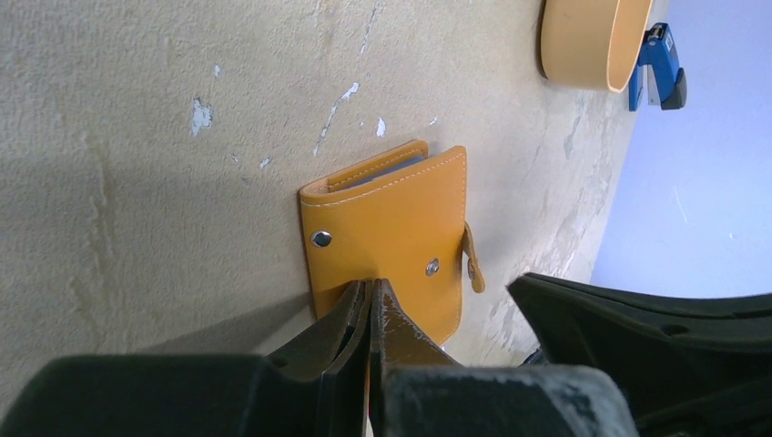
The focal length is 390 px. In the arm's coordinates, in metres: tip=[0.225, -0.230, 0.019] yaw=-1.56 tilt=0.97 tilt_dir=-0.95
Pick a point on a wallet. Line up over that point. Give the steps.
Wallet: pixel (387, 229)
Going straight down, the gripper lands at: (341, 275)
Gap right in the picture ≈ 0.008 m
Gap up in the picture ≈ 0.022 m
Picture right, in the arm's axes = (cos(yaw), sin(yaw)) = (cos(-1.56), sin(-1.56)) = (0.011, -1.000)
Picture up, in the arm's axes = (-sin(yaw), cos(yaw)) = (1.000, 0.011)
Move = gap right × picture right + gap up × picture up = 0.008 × (0.011, -1.000) + 0.022 × (1.000, 0.011) = (0.022, -0.008) m
New position = tip + move = (0.225, -0.230) + (0.022, -0.008) = (0.247, -0.238) m
Distance to move = √(0.022² + (-0.008)²) = 0.023 m
Lined up before the move (within 0.02 m)? 0.023 ≥ 0.02, so no
